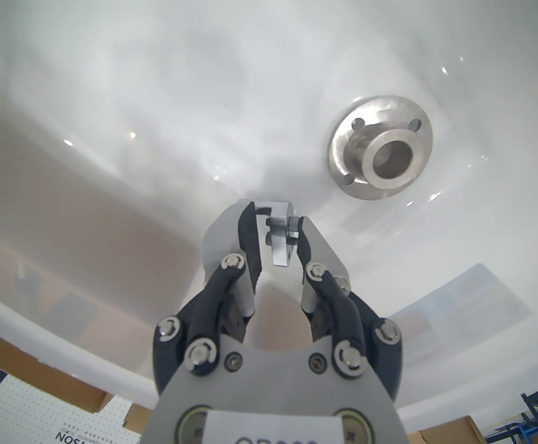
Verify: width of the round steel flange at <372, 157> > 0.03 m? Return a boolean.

True

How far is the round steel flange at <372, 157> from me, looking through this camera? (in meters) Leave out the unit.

0.103

